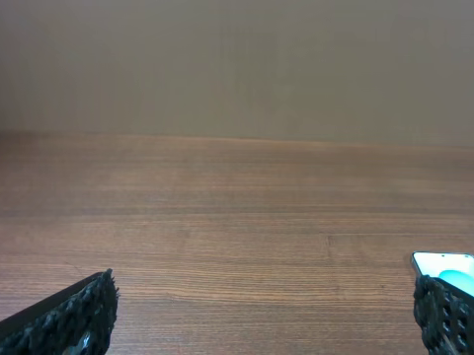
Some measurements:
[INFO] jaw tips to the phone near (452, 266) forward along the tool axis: 0.192 m.
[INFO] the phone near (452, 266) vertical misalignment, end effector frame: Down 0.161 m.
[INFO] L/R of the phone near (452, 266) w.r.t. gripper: Right.
